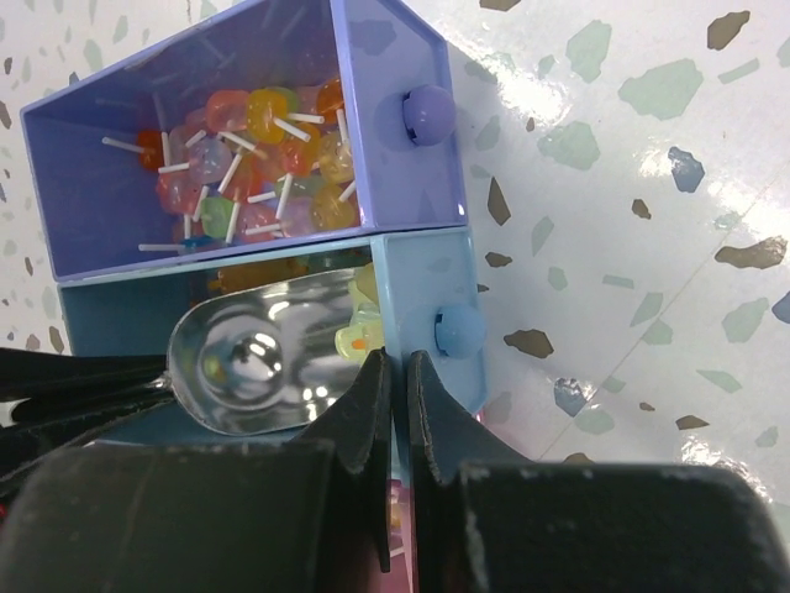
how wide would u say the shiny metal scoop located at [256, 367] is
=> 6.7 cm
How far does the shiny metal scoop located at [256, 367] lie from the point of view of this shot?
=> 20.4 cm
